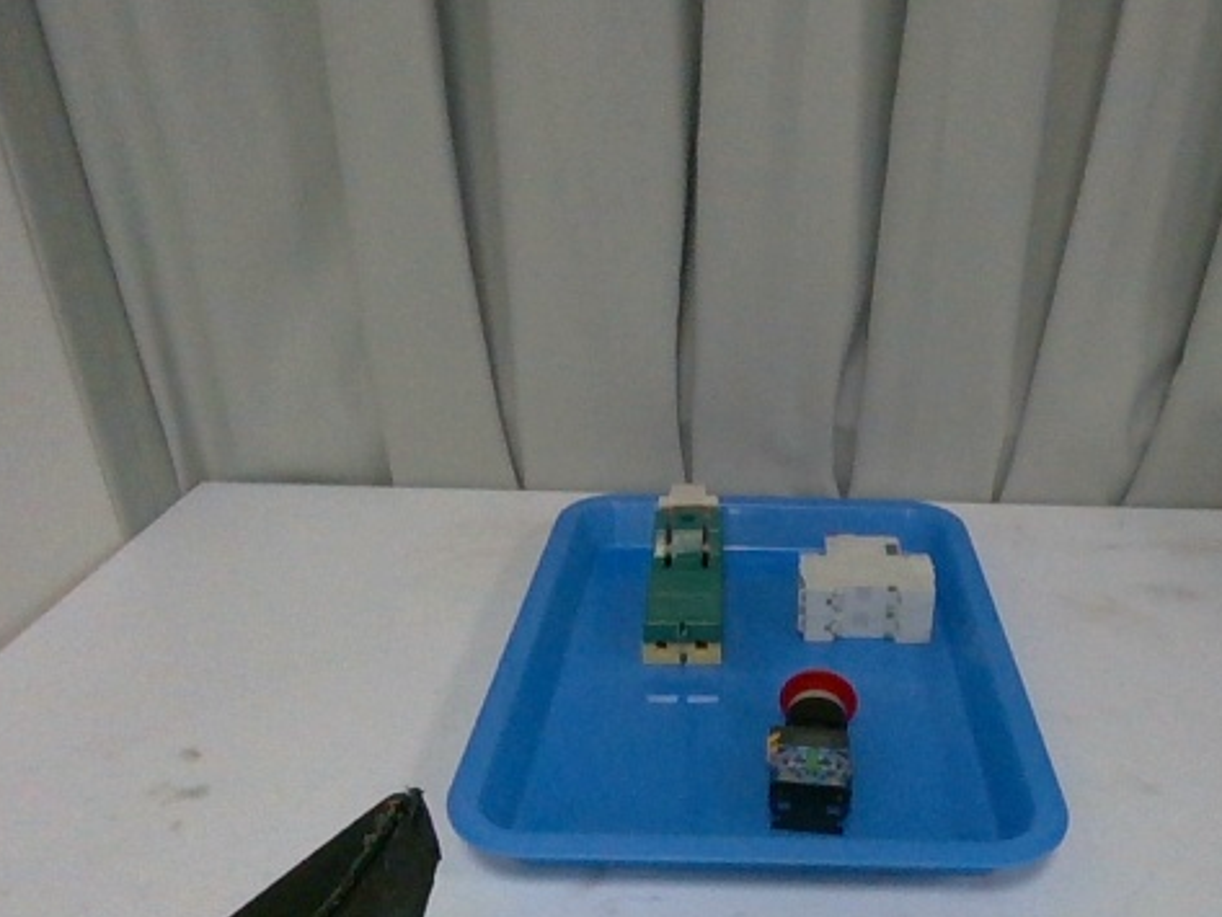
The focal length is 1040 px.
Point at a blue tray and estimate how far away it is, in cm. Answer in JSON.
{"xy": [603, 758], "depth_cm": 50.6}
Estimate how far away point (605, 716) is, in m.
0.534
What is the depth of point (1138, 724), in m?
0.541
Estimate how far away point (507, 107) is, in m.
0.602
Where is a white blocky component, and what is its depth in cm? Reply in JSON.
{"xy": [866, 590], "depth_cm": 57.9}
